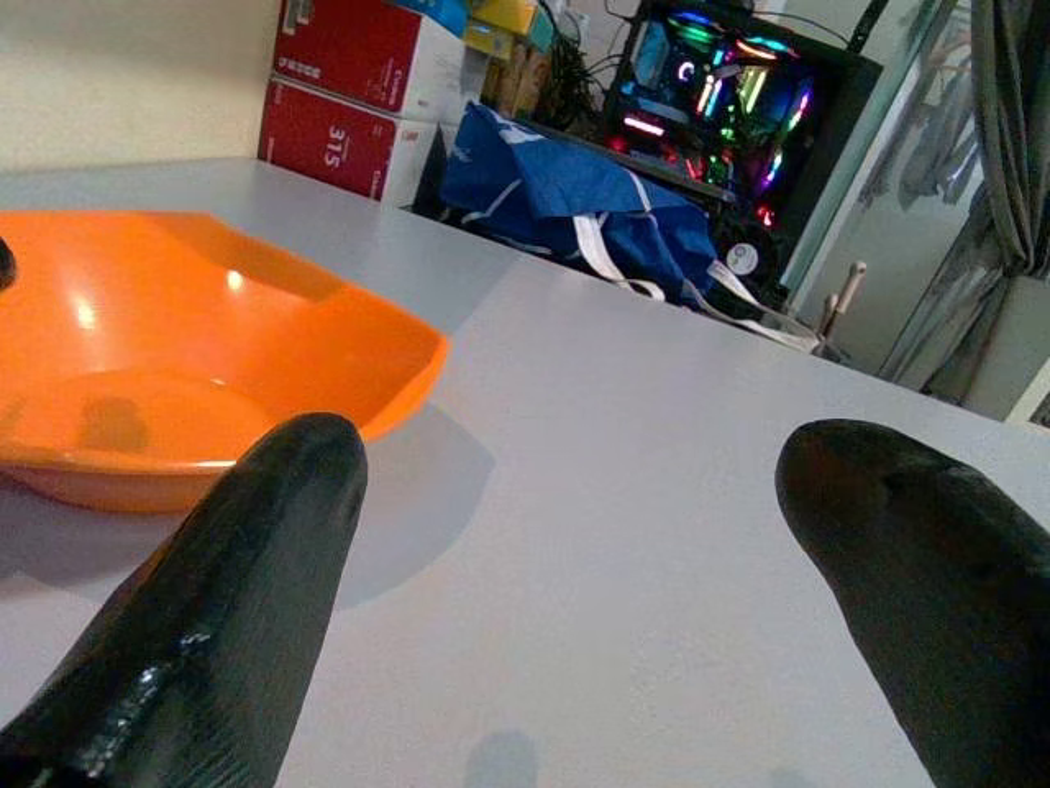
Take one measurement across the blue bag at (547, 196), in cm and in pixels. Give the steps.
Actual span ≈ 37.4 cm
Endpoints: (449, 156), (711, 263)
Span in pixels = sqrt((711 - 449)^2 + (263 - 156)^2) = 283 px
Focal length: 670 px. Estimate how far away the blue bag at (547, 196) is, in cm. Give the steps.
Distance from the camera = focal length * actual span / span in pixels = 670 * 37.4 / 283 = 88.5 cm
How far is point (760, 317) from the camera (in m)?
0.867
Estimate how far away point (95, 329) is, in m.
0.267
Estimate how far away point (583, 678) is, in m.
0.202
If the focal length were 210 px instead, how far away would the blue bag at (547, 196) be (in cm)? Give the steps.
Distance from the camera = focal length * actual span / span in pixels = 210 * 37.4 / 283 = 27.8 cm
